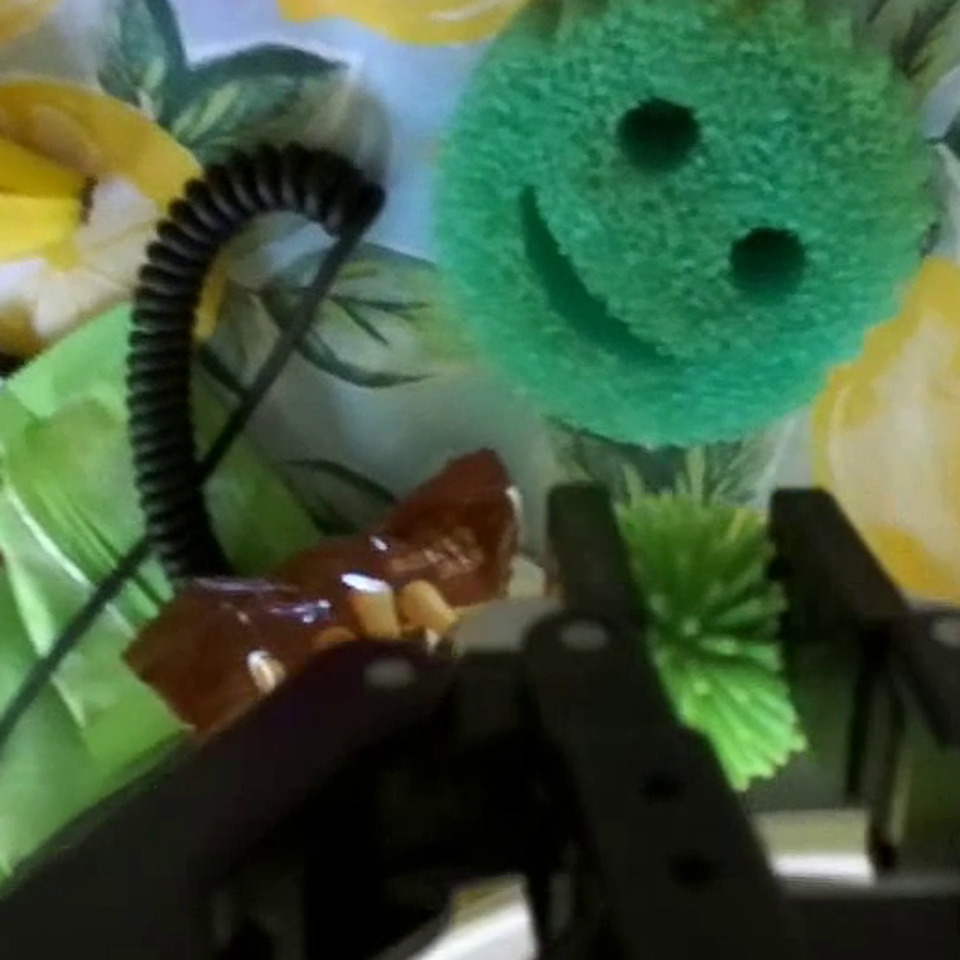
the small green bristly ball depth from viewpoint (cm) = 16
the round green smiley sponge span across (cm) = 10
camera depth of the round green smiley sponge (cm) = 27
